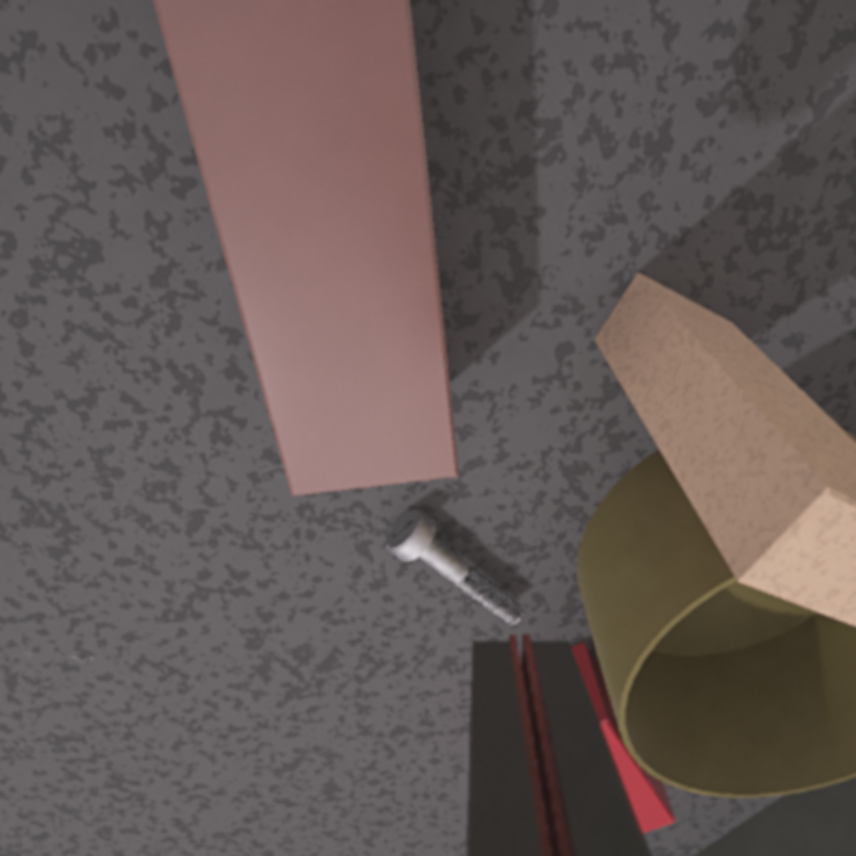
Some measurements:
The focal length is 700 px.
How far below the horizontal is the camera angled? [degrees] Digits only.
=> 59
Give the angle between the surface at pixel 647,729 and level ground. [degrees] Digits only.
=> 89
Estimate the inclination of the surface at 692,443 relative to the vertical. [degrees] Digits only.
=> 0
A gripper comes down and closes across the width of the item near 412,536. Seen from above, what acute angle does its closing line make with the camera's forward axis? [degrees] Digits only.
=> 47
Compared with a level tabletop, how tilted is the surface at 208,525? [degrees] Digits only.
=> 0
